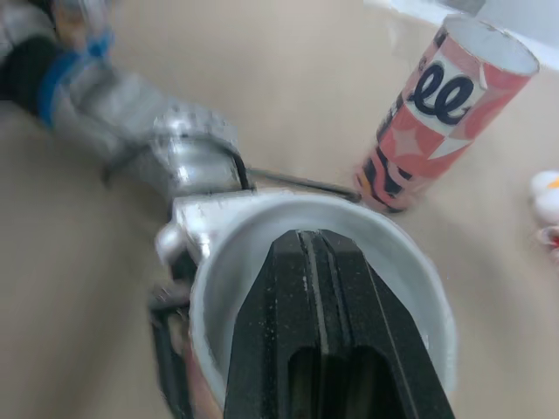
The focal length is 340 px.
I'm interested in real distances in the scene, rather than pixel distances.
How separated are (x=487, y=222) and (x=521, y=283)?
0.209 feet

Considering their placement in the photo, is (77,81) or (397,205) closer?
(77,81)

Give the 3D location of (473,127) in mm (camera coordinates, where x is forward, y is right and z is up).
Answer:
(231, 132, 56)

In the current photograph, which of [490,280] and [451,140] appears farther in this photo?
[490,280]

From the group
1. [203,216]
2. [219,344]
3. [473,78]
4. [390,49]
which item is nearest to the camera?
[219,344]

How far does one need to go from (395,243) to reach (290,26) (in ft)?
1.41

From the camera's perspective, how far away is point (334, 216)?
106mm

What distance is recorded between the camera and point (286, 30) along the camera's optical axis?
0.44m

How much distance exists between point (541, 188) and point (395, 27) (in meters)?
0.33

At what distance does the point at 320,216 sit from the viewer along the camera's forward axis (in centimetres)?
10.5

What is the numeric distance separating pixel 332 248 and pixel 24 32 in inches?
9.49

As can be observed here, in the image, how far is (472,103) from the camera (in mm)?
216

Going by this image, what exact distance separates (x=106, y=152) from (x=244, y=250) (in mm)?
164

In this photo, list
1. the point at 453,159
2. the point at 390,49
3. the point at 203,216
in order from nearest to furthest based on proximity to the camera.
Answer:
the point at 203,216
the point at 453,159
the point at 390,49

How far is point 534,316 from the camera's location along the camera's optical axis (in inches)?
11.25

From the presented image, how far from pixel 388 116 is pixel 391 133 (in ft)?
0.05

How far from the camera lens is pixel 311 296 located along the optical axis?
64mm

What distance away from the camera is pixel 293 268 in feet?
0.23

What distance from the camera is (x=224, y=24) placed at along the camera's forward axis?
41.6 cm

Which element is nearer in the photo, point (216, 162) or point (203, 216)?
point (203, 216)

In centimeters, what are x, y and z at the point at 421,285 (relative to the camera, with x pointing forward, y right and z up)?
(10.0, 4.2, -2.2)

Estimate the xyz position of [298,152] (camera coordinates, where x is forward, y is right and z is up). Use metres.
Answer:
(0.325, 0.017, 0.055)

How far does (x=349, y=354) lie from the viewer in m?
0.06
